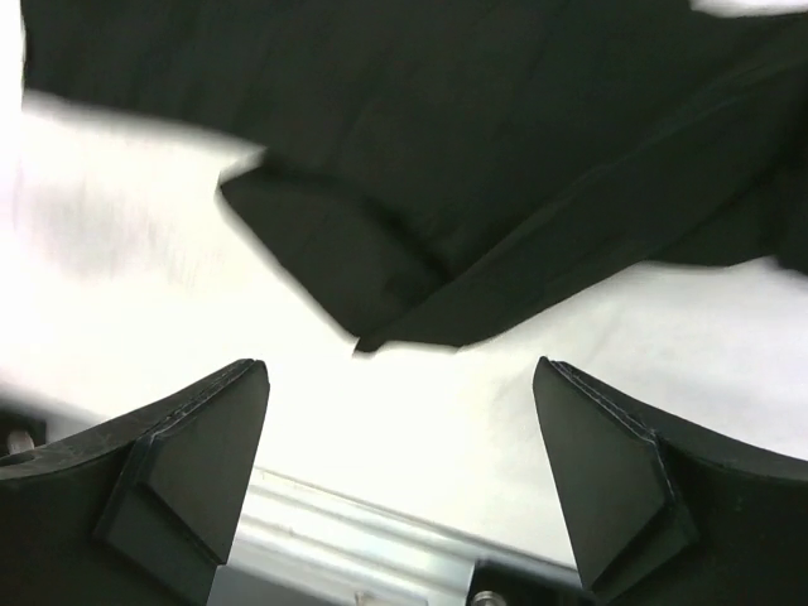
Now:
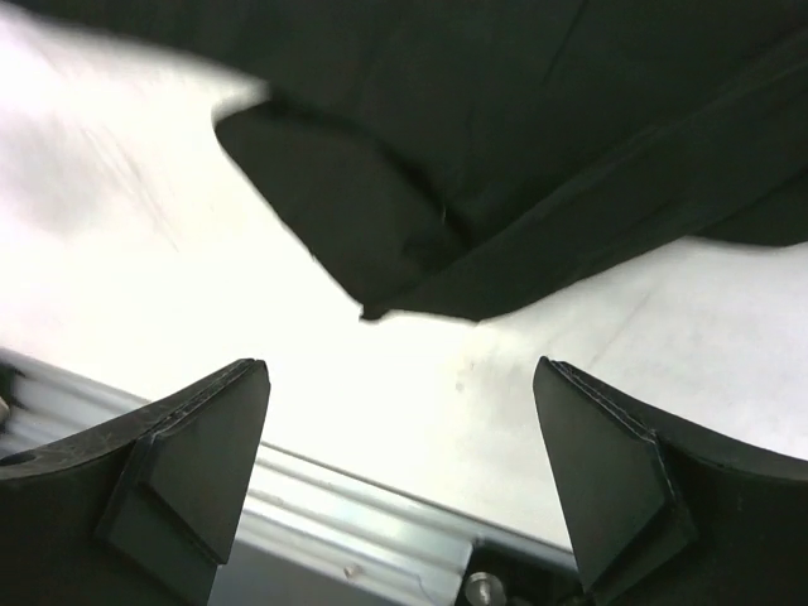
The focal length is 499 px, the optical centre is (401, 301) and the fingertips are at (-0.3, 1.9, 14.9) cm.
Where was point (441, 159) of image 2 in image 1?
[416, 208]
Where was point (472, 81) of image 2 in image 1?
[439, 140]
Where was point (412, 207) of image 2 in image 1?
[392, 251]
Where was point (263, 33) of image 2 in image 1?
[259, 106]
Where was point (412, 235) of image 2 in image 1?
[394, 275]
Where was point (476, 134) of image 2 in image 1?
[446, 184]
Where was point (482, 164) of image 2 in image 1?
[454, 209]
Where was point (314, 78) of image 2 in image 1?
[303, 143]
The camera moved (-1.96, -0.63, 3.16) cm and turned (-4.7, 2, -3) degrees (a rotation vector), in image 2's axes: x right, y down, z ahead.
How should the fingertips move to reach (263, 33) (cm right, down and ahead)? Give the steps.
In image 1: (259, 106)
Lens distortion: small, but the parallax is too slight for a reliable depth
Depth ~ 31.4 cm
Right of the camera ~ -8.8 cm
Down from the camera ~ -17.1 cm
From the fingertips = (right, down, depth) - fingertips = (-8.8, -17.1, 31.4) - (-0.3, 1.9, 14.9) = (-8.5, -19.0, 16.5) cm
Between the fingers? no
